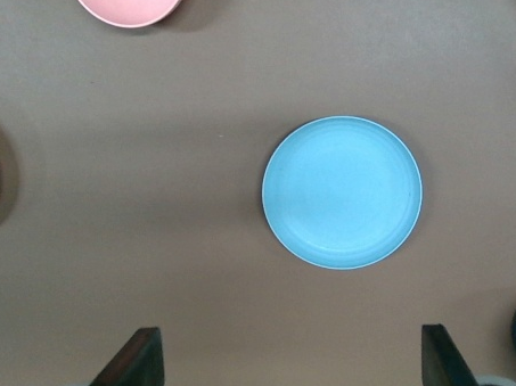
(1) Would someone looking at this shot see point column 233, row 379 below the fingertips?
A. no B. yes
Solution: B. yes
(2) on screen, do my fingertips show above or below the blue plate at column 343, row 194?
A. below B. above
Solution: A. below
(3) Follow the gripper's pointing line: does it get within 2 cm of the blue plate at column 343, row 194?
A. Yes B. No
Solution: B. No
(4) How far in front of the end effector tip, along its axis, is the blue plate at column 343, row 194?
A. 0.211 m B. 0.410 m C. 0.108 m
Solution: B. 0.410 m
